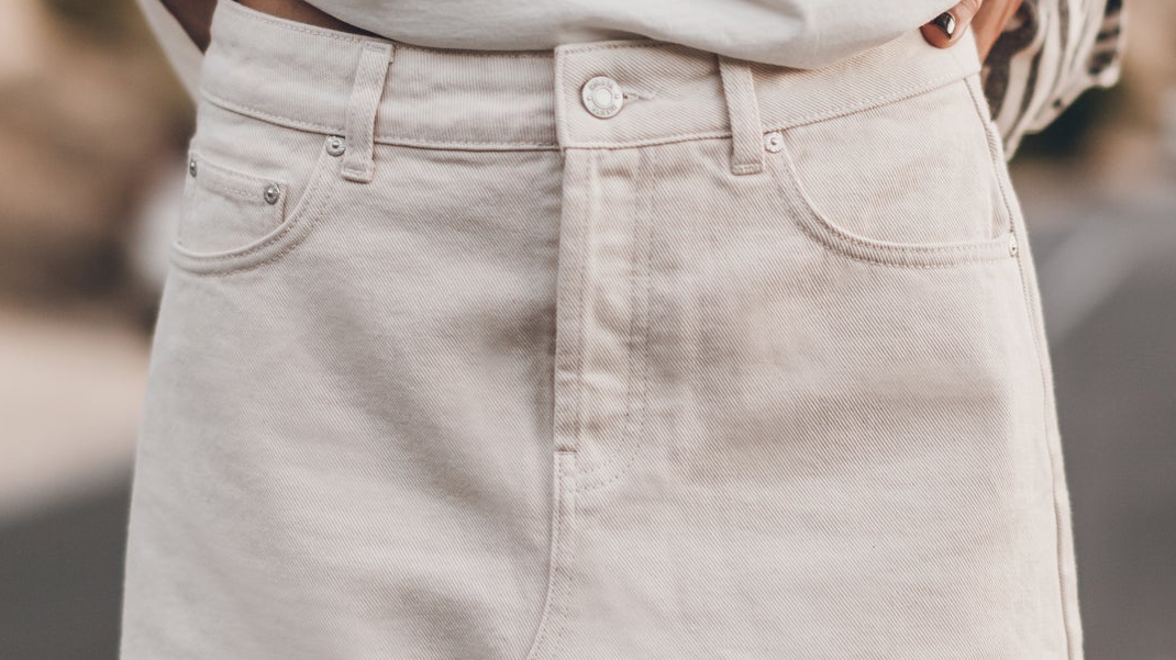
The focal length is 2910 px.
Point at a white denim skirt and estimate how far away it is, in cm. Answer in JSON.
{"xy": [595, 487], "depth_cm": 116.4}
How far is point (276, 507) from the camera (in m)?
1.186
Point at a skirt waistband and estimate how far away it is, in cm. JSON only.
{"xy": [544, 86], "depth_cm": 115.3}
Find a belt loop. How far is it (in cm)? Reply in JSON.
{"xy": [364, 109], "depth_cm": 116.5}
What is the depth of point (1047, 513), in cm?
121.8
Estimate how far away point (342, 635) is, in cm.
118.5
